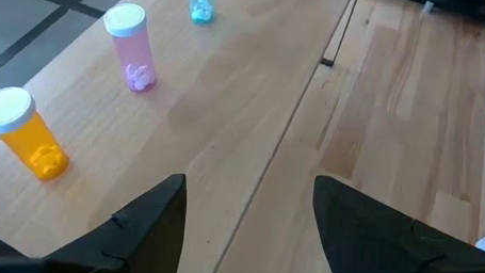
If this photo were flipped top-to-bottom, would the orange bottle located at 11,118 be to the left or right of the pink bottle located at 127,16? Left.
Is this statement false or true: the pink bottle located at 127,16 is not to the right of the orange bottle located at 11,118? False.
